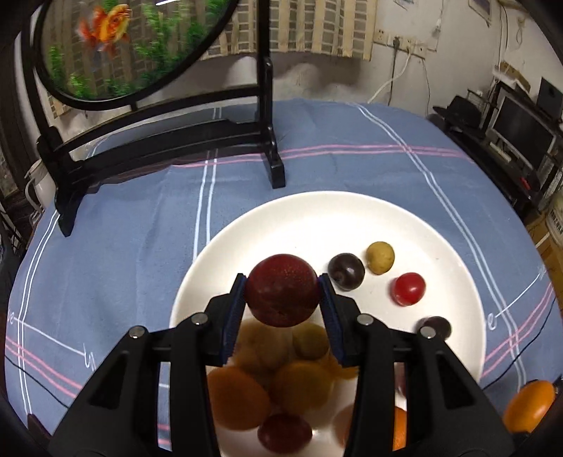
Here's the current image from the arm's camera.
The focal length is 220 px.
- Which is closer to the camera if you compare the surface at (x=447, y=128) and the surface at (x=429, y=126)?
- the surface at (x=429, y=126)
- The surface at (x=299, y=96) is how far from the camera in inches? Roughly is fine.
- 33 inches
- 2 inches: is the surface at (x=137, y=330) farther than that from the camera?
- yes
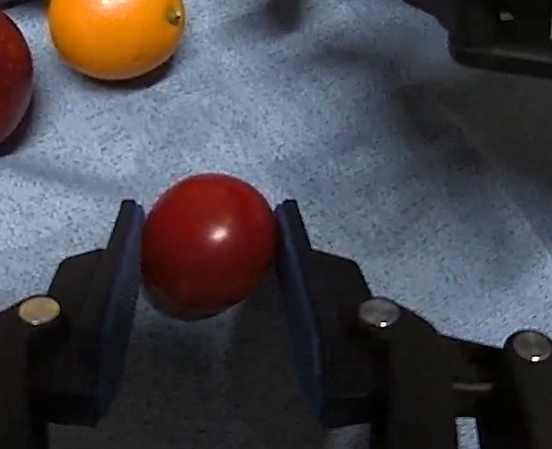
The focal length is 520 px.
- Which is closer to the camera if you compare the surface at (x=199, y=350) and the surface at (x=358, y=270)?
- the surface at (x=358, y=270)
- The surface at (x=69, y=174) is how far from the camera in inches? Roughly is fine.
- 5 inches
- 5 inches: is the surface at (x=91, y=334) farther than that from the camera?
- no
